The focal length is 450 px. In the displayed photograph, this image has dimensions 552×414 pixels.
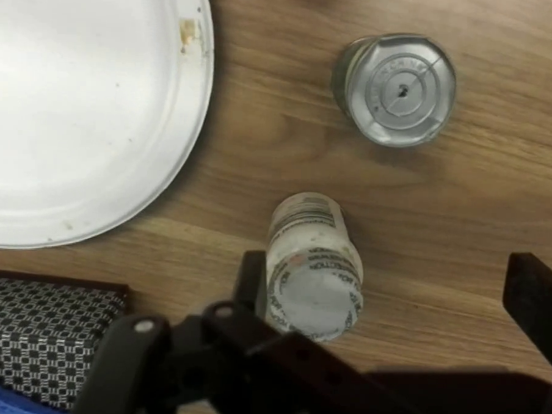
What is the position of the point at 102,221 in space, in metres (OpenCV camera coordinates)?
(-0.093, 0.008, 0.247)

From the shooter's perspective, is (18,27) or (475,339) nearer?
(18,27)

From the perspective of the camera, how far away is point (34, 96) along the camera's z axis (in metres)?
0.24

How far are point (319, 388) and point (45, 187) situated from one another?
0.23 meters

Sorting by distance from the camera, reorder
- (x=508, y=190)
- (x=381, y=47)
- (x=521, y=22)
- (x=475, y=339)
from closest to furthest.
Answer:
1. (x=381, y=47)
2. (x=521, y=22)
3. (x=508, y=190)
4. (x=475, y=339)

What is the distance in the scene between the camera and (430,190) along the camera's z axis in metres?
0.26

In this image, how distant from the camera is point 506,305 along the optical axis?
154mm

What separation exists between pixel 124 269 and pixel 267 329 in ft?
0.64

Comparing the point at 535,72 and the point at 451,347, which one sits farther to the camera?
the point at 451,347

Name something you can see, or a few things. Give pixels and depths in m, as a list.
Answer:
- small white bottle (314, 267): 0.180 m

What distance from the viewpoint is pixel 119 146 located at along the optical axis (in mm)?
251

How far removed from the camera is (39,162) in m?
0.26

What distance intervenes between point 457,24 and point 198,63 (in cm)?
13.3

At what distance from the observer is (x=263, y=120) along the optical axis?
246 mm

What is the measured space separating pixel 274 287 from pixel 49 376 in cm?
13.2

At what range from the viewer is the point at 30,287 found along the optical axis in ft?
0.85

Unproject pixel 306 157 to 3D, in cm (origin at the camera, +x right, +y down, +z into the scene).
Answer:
(1.8, -2.8, 25.2)

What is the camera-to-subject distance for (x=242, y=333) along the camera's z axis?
0.11 m
